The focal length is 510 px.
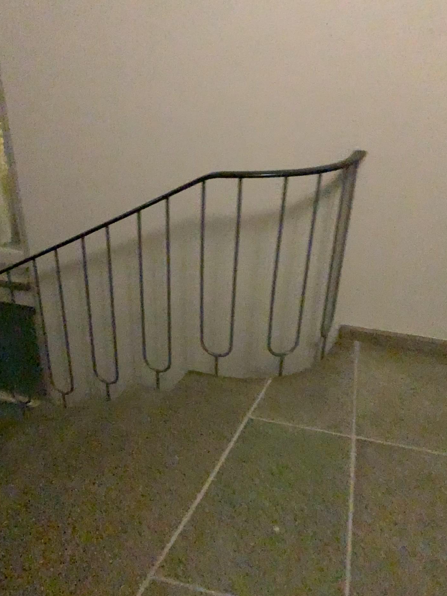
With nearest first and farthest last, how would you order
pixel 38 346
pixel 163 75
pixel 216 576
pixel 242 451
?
pixel 216 576, pixel 242 451, pixel 163 75, pixel 38 346

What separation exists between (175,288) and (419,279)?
3.79 ft

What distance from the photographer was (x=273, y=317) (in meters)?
2.40

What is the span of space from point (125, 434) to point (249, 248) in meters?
1.02

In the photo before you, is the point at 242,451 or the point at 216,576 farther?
the point at 242,451

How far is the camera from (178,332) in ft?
8.48

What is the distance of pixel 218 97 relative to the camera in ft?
7.13

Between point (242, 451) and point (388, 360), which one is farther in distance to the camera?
point (388, 360)

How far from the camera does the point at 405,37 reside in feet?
6.22

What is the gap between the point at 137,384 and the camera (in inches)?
106

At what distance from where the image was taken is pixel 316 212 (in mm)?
2291

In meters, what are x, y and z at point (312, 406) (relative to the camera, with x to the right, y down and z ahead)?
(0.36, 0.45, 2.09)

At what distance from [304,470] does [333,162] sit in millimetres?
1260

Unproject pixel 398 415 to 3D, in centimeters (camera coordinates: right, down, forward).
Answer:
(70, 47, 205)

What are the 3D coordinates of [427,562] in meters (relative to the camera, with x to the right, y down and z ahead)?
(0.59, 0.77, 1.49)

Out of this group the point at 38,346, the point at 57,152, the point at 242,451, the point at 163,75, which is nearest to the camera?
the point at 242,451

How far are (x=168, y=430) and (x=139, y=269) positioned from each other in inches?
31.1

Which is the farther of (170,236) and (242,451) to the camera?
(170,236)

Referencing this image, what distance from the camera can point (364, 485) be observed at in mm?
1739

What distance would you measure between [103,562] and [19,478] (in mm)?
787

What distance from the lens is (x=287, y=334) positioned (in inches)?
96.4

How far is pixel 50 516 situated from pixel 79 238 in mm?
1269

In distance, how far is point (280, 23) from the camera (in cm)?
198
